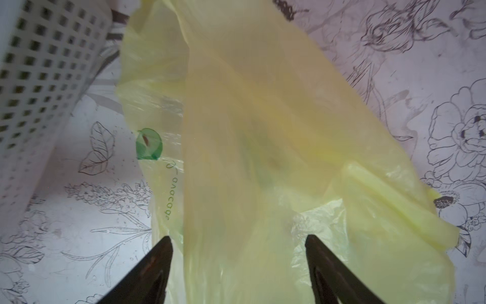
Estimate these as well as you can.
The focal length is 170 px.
Euclidean distance to the white basket at pixel column 53, row 33 from fingertips = 19.1 cm
